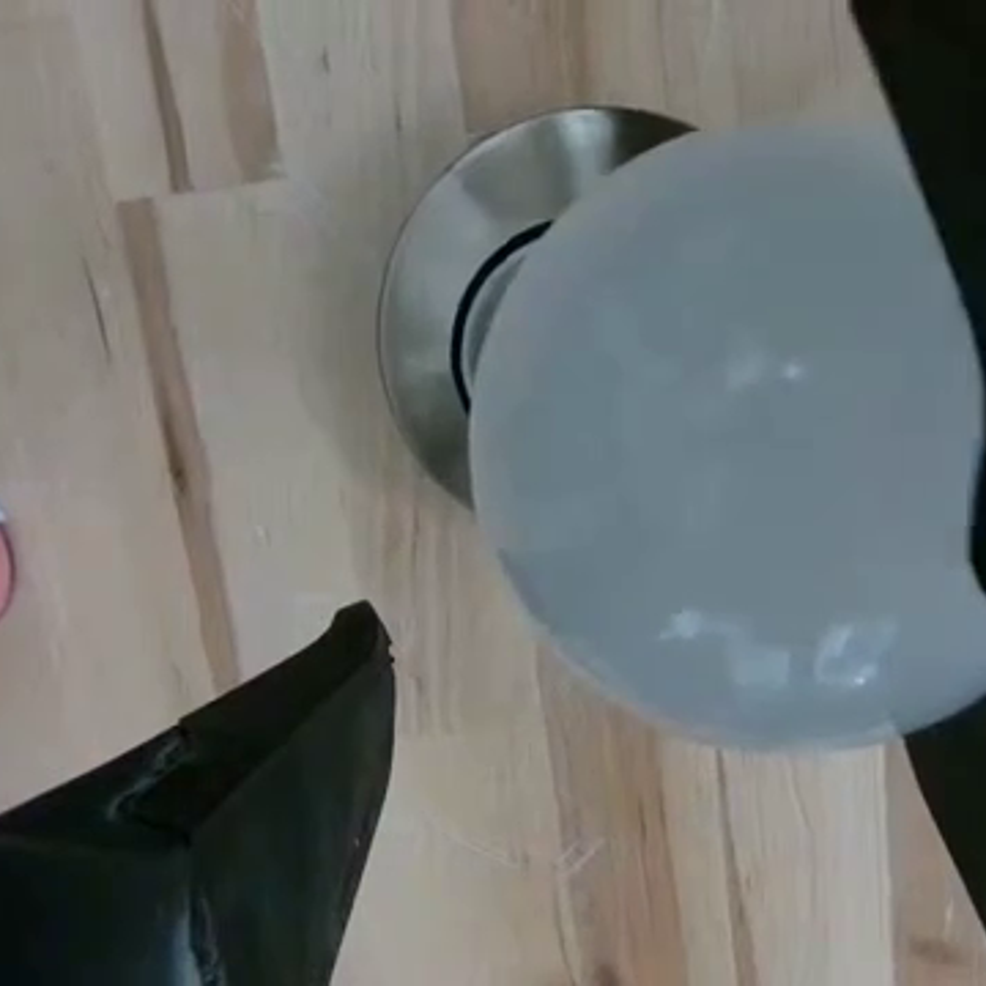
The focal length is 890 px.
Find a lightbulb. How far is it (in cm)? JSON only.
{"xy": [729, 393], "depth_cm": 7.2}
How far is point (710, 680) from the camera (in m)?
0.076
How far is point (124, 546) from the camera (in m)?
0.230
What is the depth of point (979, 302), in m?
0.046
